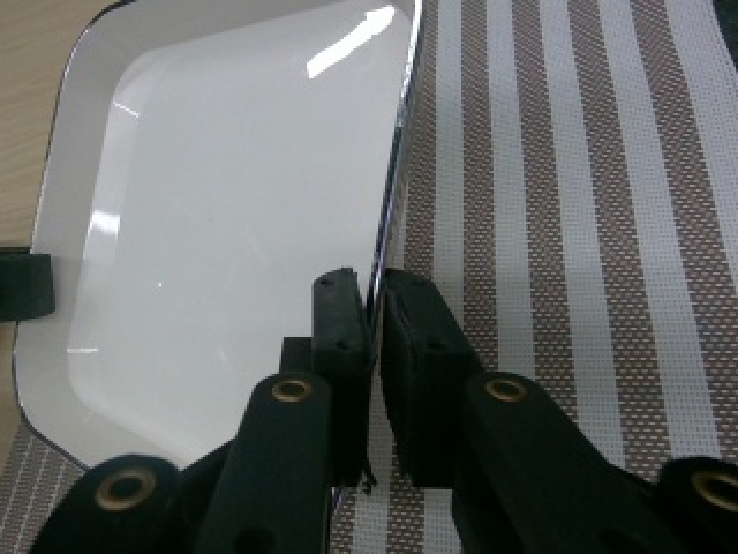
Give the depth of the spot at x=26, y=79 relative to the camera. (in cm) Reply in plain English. Measured from the camera, the spot at x=26, y=79 is 37.3 centimetres away.
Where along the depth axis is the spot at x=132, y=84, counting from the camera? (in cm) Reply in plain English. Relative to the camera, the spot at x=132, y=84 sits at a depth of 18.9 centimetres.
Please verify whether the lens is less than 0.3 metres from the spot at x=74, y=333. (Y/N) Y.
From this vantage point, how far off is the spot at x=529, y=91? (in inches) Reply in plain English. Looking through the camera, the spot at x=529, y=91 is about 8.4 inches away.
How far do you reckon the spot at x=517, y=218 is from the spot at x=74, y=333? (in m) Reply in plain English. The direct distance between the spot at x=517, y=218 and the spot at x=74, y=333 works out to 0.170 metres.
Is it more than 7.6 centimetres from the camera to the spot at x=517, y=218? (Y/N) Y.
